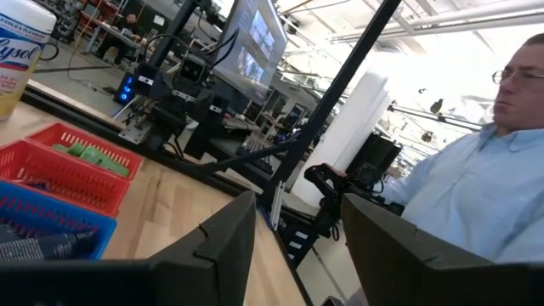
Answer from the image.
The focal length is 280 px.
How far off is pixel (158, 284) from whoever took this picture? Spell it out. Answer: Four centimetres
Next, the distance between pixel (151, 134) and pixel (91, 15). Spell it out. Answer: Three hundred eighty-five centimetres
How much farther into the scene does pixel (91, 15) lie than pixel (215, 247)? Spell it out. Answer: Three hundred thirty-five centimetres
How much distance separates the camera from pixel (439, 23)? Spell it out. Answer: Two hundred eighty-five centimetres
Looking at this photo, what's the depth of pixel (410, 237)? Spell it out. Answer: Seven centimetres
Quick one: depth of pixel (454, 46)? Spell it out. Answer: Three hundred twenty-four centimetres
